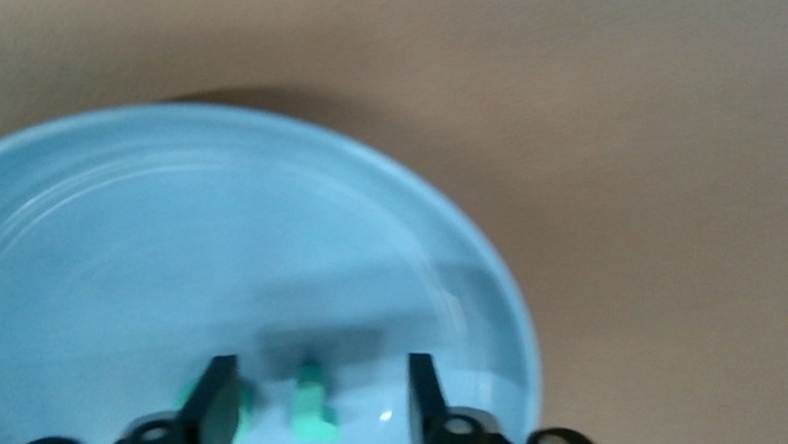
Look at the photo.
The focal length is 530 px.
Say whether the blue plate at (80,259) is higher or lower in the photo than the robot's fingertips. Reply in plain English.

In the photo, the blue plate at (80,259) appears higher than the robot's fingertips.

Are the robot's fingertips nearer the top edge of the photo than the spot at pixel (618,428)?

Yes.

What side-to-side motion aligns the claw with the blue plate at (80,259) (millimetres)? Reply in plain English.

The arm's lateral step to align the jaws with the blue plate at (80,259) is 70 millimetres to the left.

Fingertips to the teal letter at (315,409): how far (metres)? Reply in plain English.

Measured at the fingertips, my distance to the teal letter at (315,409) is 0.011 metres.

